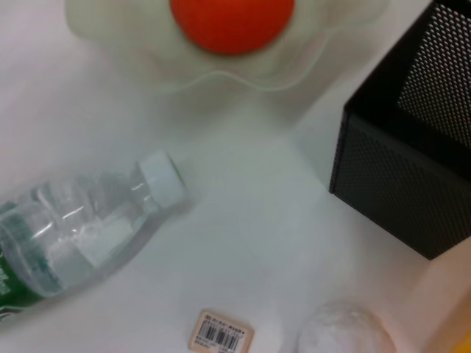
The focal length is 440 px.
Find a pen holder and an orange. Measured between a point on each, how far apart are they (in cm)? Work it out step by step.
Pen holder: at (412, 168), depth ≈ 18.0 cm
Orange: at (231, 23), depth ≈ 28.6 cm
Offset in the image plane ≈ 12.1 cm
Depth offset = 28.6 − 18.0 = 10.6 cm
Total distance = √(offset in the image plane² + depth offset²) = √(12.1² + 10.6²) = 16.1 cm
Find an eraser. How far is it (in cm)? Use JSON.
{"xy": [219, 332], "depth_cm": 24.6}
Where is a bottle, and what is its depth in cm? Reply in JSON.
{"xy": [81, 236], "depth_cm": 25.5}
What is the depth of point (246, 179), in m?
0.288
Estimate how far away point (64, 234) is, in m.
0.253
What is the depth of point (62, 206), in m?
0.259
